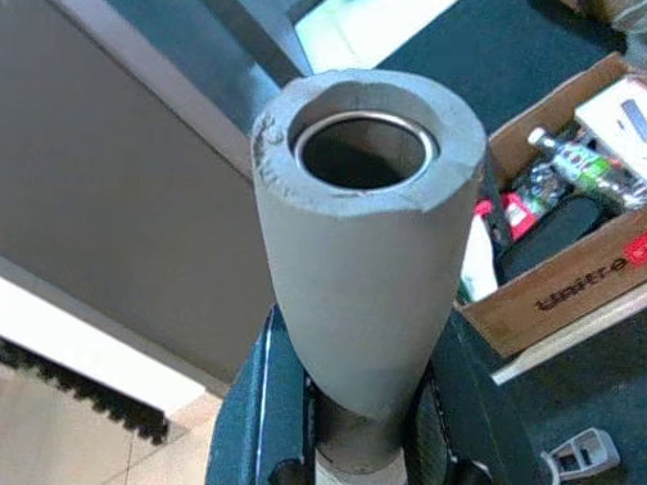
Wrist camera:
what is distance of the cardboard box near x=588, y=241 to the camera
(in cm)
81.3 centimeters
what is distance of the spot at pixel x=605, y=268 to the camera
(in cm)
83.9 centimeters
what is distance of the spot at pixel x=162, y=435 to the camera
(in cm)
136.9 centimeters
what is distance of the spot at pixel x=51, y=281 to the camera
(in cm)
104.1 centimeters
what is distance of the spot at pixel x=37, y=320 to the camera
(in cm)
107.8 centimeters
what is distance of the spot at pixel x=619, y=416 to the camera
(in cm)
76.8 centimeters
